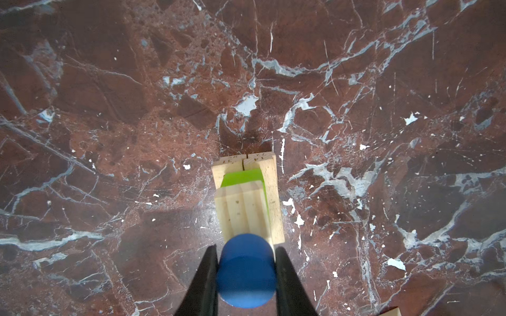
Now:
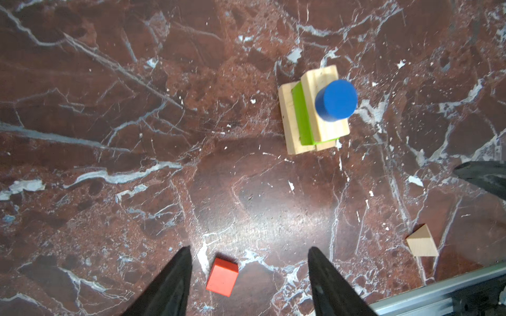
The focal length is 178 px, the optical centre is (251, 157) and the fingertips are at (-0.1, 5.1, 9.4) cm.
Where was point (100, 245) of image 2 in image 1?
[27, 304]
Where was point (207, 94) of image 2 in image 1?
[125, 157]
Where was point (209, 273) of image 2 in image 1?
out of view
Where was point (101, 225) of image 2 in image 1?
[24, 288]
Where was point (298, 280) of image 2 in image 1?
out of view
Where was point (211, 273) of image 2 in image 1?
out of view
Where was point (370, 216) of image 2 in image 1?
[329, 296]
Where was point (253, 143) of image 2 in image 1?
[188, 216]
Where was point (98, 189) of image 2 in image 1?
[13, 255]
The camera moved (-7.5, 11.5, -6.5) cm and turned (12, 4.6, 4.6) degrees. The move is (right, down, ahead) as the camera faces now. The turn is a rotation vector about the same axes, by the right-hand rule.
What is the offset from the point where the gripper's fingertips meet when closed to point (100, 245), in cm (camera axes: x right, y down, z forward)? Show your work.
Same point in image 1: (27, 304)
Lens distortion: small
With the camera's turn undone = (27, 304) rotated by (-12, -4.6, -4.6) degrees = (-69, 440)
Disparity in y = 440 − 245 = 195 px
Pixels from centre = 440 − 157 = 283 px
Depth = (focal length × move down − pixels from centre × move ahead) / disparity = (178 × 11.5 − 283 × (-6.5)) / 195 = (2047 − (-1839.5)) / 195 = 3886.5 / 195 = 19.9 cm
Right of the camera ≈ -17.0 cm
Down from the camera ≈ 9.3 cm
Offset = (right, down, depth) − fingertips = (-17.0, 9.3, 19.9) − (-0.1, 5.1, 9.4) = (-16.9, 4.2, 10.5) cm
Between the fingers? no
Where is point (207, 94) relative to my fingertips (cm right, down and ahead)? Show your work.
Same point in image 1: (125, 157)
Lens distortion: small
With the camera's turn undone = (125, 157) rotated by (-12, -4.6, -4.6) degrees = (100, 208)
Disparity in y = 208 − 94 = 114 px
Pixels from centre = 208 − 157 = 51 px
Depth = (focal length × move down − pixels from centre × move ahead) / disparity = (178 × 11.5 − 51 × (-6.5)) / 114 = (2047 − (-331.5)) / 114 = 2378.5 / 114 = 20.9 cm
Right of the camera ≈ -5.2 cm
Down from the camera ≈ -7.0 cm
Offset = (right, down, depth) − fingertips = (-5.2, -7.0, 20.9) − (-0.1, 5.1, 9.4) = (-5.1, -12.1, 11.5) cm
Between the fingers? no
